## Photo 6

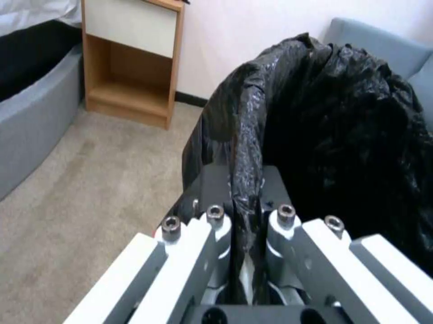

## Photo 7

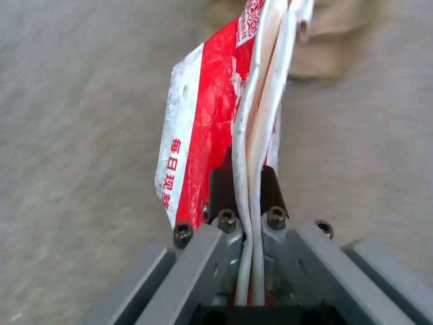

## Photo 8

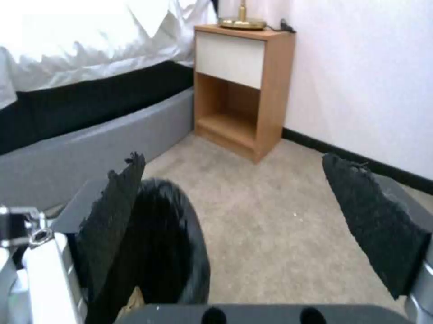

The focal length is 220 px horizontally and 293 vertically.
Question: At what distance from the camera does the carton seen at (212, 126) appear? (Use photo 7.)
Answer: Around 14.5 cm.

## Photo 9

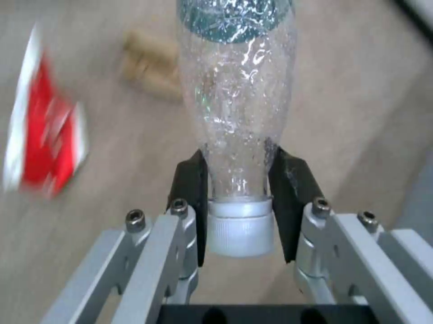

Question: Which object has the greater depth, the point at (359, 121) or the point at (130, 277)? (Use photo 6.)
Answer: The point at (359, 121) is more distant.

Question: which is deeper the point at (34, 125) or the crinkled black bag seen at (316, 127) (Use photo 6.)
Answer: The point at (34, 125) is deeper.

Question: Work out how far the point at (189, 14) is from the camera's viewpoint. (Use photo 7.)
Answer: The point at (189, 14) sits about 23.8 cm away.

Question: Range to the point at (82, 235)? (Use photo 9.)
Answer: It's about 30.7 cm away.

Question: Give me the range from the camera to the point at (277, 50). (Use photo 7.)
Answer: 11.1 cm, roughly.

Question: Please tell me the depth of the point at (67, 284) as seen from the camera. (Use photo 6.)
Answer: I'd estimate 52.7 cm.

